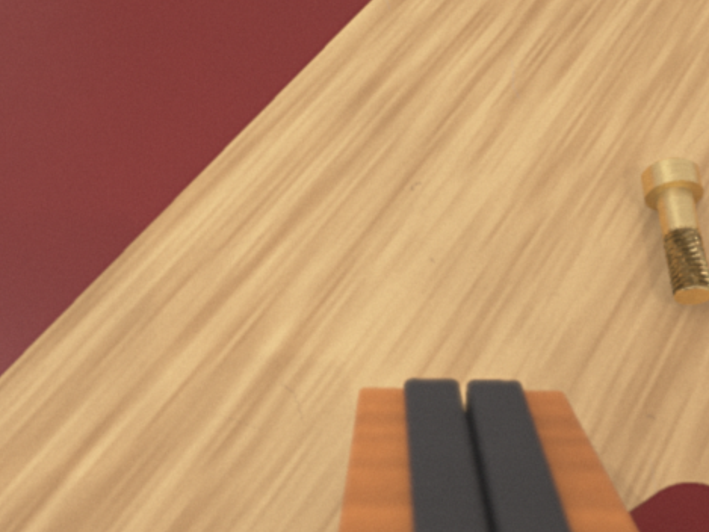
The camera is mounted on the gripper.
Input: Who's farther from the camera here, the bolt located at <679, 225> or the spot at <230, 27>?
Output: spot at <230, 27>
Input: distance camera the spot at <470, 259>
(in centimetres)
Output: 17.1
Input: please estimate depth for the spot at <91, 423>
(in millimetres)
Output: 151
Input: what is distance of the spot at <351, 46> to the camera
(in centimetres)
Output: 20.1
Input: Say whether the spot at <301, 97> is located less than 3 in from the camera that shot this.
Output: no
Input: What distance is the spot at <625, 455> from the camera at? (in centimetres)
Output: 15.0
